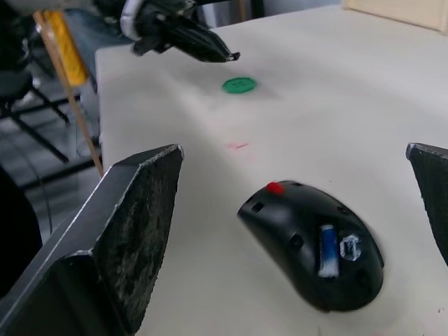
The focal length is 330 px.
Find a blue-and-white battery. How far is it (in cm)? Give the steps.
Pixel: (328, 238)
Endpoints: (328, 224), (328, 277)
Span in the image = 277 - 224 = 53 px
Physical span ~ 3.1 cm
Distance from the camera = focal length * physical span / span in the image = 330 * 3.1 / 53 = 19.3 cm
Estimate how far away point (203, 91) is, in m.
0.47
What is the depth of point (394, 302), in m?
0.19
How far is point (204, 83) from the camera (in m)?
0.49
